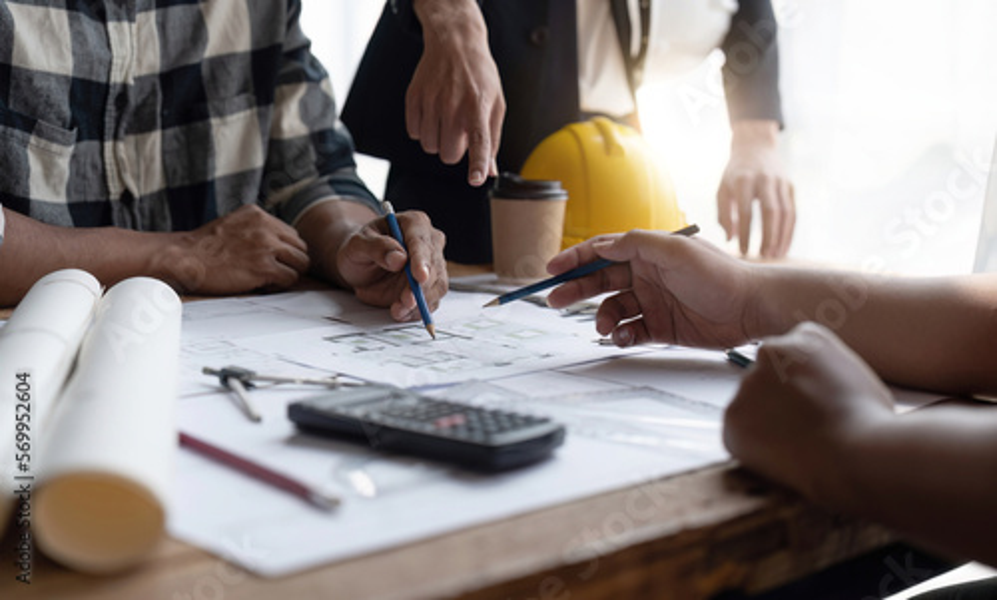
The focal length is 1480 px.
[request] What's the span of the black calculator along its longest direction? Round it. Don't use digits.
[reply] fifteen centimetres
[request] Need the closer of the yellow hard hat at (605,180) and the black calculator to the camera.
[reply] the black calculator
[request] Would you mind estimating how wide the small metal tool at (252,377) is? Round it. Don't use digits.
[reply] three centimetres
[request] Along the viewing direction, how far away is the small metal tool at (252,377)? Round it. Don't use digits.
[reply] ninety-two centimetres
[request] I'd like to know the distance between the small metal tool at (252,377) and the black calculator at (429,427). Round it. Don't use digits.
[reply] seventeen centimetres
